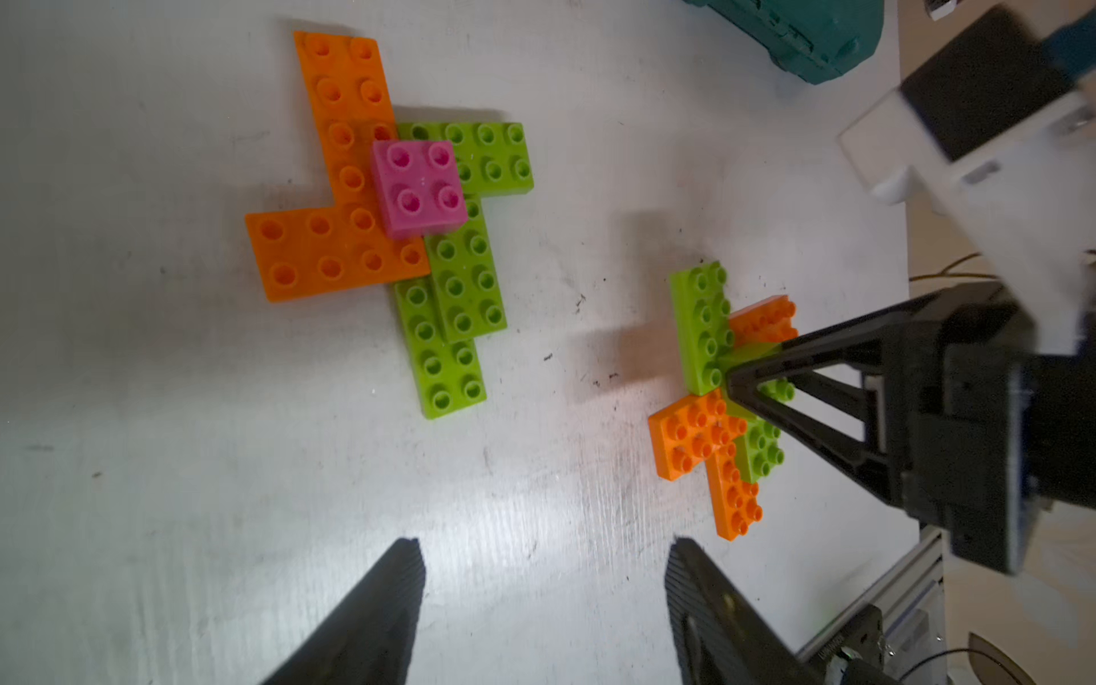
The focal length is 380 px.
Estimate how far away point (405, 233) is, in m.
0.159
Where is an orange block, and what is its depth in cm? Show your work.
Position in the image: (694, 429)
Edge pixels: (677, 402), (707, 458)
Span in pixels = √((707 − 677)² + (458 − 402)²) = 64 px
Actual span ≈ 3.8 cm
Depth = focal length × actual span / span in pixels = 380 × 3.8 / 64 = 22.6 cm
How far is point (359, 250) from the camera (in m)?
0.160
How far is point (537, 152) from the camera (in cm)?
22.3
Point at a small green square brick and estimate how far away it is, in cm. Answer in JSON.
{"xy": [443, 362], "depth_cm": 18.2}
